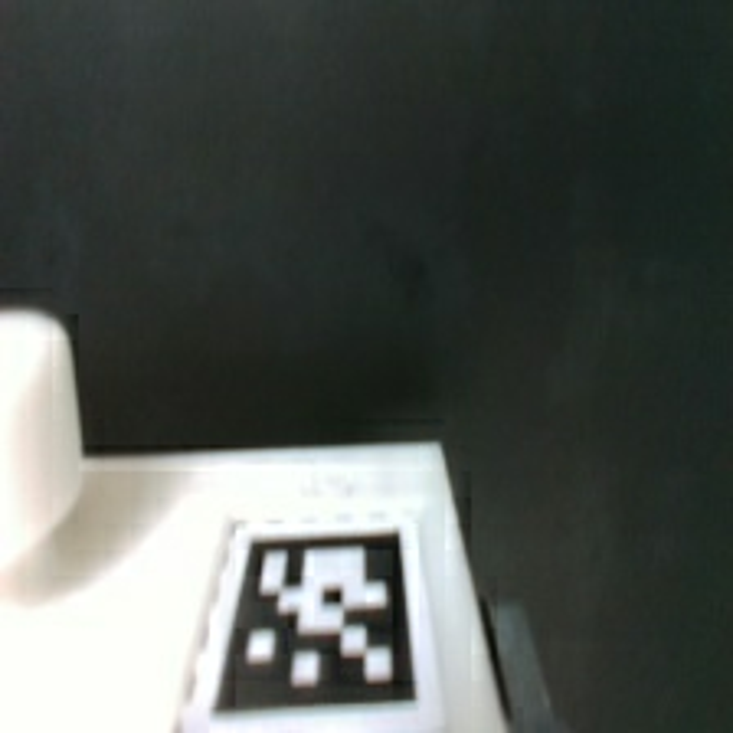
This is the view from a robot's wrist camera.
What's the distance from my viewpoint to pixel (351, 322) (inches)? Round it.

4 inches

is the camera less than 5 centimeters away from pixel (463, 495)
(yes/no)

no

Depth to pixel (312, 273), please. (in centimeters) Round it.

10 centimeters

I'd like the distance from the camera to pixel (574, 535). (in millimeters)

114 millimeters

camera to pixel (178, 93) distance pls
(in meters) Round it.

0.09 meters

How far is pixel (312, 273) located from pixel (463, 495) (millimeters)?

42 millimeters

